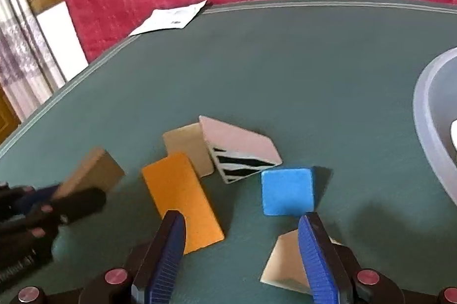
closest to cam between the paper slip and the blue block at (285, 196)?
the blue block
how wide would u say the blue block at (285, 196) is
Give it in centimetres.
3.2 cm
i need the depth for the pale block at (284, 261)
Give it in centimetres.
14.9 cm
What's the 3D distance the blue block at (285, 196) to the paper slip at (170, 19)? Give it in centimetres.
47.9 cm
